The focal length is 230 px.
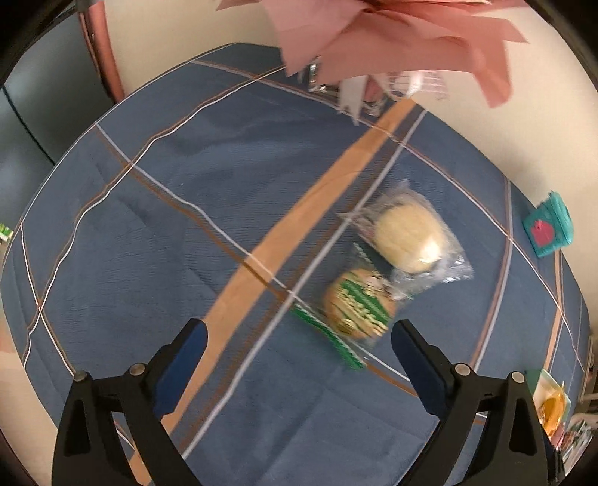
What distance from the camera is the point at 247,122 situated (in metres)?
0.221

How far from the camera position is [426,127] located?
0.841 feet

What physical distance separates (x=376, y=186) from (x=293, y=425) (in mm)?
212

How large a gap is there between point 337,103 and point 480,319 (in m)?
0.301

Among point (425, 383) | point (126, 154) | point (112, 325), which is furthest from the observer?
point (126, 154)

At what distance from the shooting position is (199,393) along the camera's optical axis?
12.9 centimetres

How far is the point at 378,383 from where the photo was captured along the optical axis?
14.3 centimetres

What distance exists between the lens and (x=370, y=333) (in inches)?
5.51

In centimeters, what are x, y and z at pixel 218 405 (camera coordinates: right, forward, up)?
(-5.5, 12.7, -10.2)

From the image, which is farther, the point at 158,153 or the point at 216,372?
the point at 158,153

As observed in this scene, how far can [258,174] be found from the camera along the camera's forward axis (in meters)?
0.194

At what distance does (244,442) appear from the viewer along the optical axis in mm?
119

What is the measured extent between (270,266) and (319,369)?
0.082 m

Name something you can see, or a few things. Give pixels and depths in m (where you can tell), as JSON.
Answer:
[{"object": "clear wrapper", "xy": [409, 236]}, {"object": "blue checked tablecloth", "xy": [187, 224], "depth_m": 0.171}, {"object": "snack box", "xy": [553, 404]}, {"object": "green wrapper", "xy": [357, 308], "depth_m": 0.143}]

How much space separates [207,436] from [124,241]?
17.1cm

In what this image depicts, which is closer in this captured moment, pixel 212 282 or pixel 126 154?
pixel 212 282

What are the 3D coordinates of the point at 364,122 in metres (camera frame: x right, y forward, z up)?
(0.082, 0.238, 0.164)

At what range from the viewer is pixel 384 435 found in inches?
5.01
